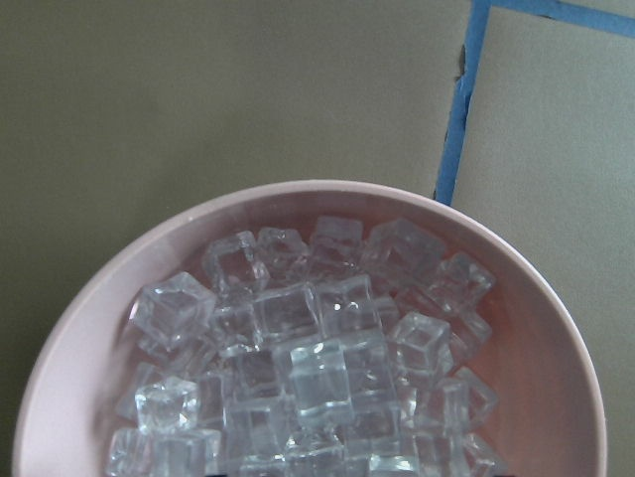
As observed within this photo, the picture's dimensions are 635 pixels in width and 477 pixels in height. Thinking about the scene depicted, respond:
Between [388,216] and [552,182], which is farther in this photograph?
[552,182]

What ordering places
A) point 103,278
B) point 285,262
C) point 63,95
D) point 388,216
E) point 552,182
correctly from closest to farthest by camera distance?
point 103,278 < point 388,216 < point 285,262 < point 63,95 < point 552,182

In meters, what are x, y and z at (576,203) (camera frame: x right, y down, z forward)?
(0.145, -0.019, 0.257)

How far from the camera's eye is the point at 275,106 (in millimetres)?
240

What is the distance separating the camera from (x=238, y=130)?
0.788 feet

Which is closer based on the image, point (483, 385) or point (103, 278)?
point (103, 278)

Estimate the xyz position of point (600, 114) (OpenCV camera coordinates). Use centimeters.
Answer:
(15.6, -6.8, 25.3)

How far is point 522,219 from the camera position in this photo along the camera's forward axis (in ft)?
0.838

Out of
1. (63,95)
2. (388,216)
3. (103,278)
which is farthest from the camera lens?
(63,95)

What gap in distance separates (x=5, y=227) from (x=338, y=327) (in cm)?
18.1

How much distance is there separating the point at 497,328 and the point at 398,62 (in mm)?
144

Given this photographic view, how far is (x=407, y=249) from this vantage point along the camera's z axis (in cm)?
18.5

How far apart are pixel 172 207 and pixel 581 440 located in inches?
8.24

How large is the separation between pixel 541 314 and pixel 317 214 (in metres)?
0.092

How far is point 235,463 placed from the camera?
194 mm

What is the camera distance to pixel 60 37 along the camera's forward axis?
9.06 inches

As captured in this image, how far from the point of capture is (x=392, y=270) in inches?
7.48

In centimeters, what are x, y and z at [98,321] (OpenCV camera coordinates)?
(-7.9, 3.0, 16.5)

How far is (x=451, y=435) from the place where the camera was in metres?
0.199

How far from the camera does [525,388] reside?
0.195 m

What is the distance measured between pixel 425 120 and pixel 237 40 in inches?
4.20

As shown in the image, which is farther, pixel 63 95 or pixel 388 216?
pixel 63 95

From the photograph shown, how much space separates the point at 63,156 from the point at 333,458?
7.74 inches
